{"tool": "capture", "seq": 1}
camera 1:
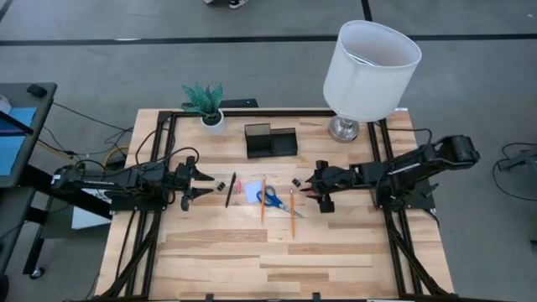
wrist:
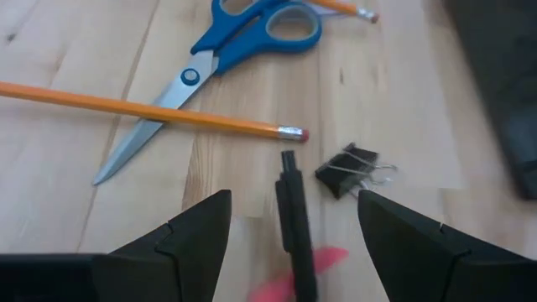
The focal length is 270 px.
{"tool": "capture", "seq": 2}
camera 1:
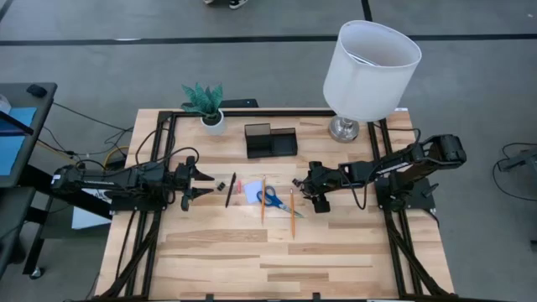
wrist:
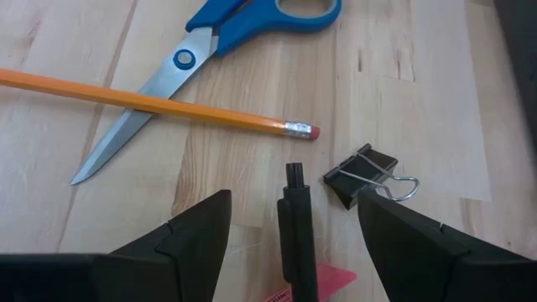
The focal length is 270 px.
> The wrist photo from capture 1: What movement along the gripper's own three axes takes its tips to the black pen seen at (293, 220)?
Go 0.1 cm left, 1.1 cm down and 0.1 cm forward.
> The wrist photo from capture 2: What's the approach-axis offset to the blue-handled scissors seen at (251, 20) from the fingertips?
About 7.4 cm along the axis.
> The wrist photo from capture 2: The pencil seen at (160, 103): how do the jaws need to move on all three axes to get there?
About 6.4 cm left, 3.2 cm up and 3.6 cm forward.
